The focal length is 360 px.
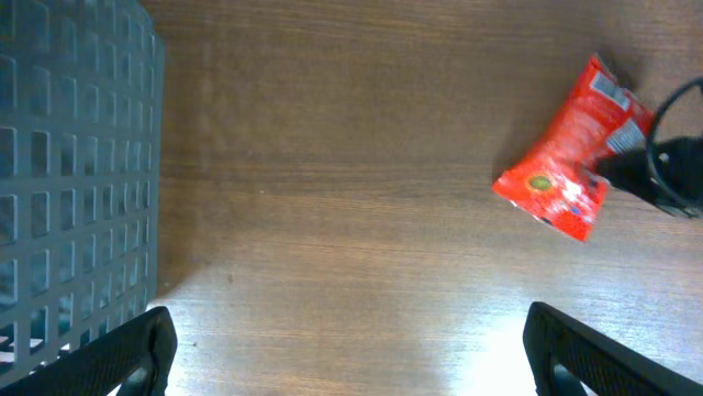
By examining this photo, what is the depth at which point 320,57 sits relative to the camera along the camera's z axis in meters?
0.394

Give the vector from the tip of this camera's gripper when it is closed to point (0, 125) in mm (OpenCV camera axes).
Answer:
(-185, -72, 91)

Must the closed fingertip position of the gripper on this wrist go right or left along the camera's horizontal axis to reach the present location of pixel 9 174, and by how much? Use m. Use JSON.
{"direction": "left", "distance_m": 0.189}

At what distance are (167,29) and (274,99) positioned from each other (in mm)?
140

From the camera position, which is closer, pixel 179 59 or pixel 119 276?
pixel 119 276

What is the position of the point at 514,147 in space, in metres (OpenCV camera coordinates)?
(0.182, -0.058, 0.402)

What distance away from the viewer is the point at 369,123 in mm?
400

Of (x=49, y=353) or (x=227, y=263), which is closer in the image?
(x=49, y=353)

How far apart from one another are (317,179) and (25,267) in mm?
256

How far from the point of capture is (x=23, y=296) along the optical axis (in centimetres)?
21.2

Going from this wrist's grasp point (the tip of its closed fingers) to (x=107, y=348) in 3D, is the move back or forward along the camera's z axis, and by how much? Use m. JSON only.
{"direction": "back", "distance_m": 0.022}

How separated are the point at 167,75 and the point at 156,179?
4.61 inches

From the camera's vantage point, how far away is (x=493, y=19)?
391mm

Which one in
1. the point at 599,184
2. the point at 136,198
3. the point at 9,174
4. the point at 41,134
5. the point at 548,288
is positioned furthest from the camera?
the point at 548,288

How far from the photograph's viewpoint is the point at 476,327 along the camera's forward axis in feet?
1.371

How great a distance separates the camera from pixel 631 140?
14.42 inches

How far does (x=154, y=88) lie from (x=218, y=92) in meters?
0.063

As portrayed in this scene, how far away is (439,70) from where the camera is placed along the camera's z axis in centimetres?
39.5

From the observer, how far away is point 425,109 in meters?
0.399

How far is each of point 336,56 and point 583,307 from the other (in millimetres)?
407

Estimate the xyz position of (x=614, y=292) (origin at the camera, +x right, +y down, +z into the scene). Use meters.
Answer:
(0.307, 0.109, 0.415)

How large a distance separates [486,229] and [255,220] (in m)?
0.264

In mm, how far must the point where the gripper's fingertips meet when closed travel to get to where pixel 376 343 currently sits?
352

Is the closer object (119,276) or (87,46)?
(87,46)

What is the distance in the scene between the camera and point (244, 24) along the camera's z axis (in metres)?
0.391

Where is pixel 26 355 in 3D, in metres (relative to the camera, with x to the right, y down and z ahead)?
(-0.201, 0.096, 0.218)

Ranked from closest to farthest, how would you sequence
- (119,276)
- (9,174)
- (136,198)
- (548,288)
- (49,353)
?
(9,174) < (49,353) < (119,276) < (136,198) < (548,288)
